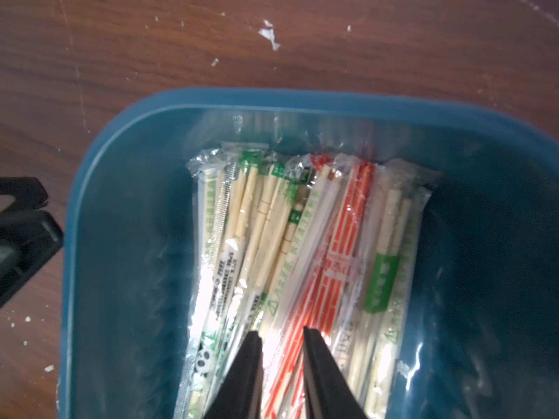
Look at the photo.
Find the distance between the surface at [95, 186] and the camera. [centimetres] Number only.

8.6

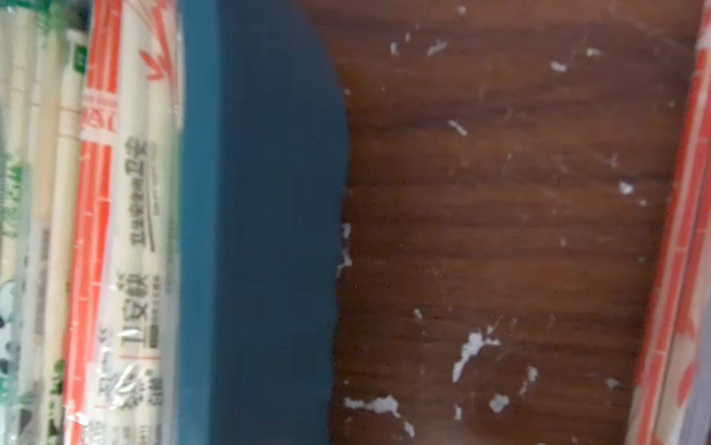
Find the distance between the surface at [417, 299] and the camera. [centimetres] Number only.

13.7

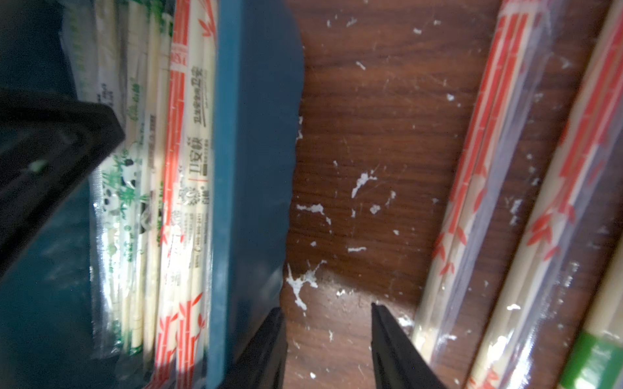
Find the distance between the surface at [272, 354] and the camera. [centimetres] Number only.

6.6

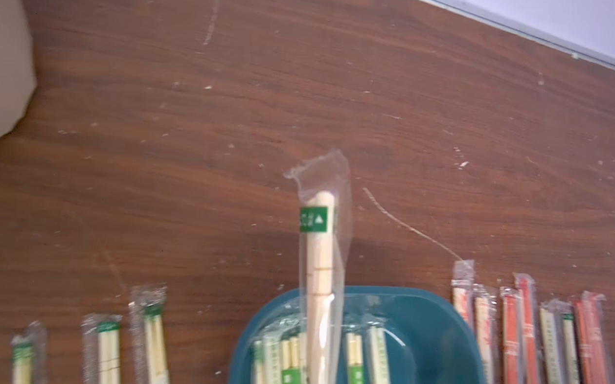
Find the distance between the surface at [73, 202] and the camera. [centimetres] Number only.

23.1

